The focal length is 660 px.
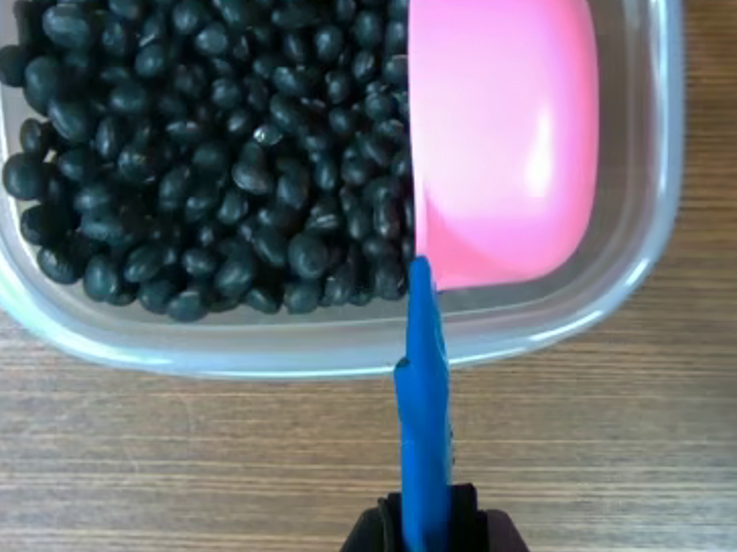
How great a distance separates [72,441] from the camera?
0.748 feet

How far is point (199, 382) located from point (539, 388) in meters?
0.12

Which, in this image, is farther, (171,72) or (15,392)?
(15,392)

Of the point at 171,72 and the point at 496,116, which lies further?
the point at 171,72

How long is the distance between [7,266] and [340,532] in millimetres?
138

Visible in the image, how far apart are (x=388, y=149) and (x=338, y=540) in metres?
0.14

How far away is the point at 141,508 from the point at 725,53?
251mm

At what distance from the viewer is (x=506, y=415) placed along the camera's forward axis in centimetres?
22.3

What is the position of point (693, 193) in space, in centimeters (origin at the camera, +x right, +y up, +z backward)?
(11.1, 2.8, -21.5)

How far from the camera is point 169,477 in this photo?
8.98 inches

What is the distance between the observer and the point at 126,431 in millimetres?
227

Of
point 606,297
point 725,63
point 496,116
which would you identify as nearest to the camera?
point 496,116

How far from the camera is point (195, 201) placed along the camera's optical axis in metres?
0.16

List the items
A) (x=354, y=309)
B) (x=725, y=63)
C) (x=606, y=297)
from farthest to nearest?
1. (x=725, y=63)
2. (x=354, y=309)
3. (x=606, y=297)

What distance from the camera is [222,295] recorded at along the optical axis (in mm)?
162

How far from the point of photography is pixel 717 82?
212 millimetres

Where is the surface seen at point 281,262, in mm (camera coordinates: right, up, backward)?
(-21, 3, -165)

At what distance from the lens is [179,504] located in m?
0.23

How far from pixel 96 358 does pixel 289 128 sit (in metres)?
0.07

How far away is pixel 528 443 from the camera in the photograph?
22.3 cm

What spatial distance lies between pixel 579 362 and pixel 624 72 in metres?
0.10

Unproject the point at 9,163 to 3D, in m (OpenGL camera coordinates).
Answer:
(-0.076, 0.024, -0.150)
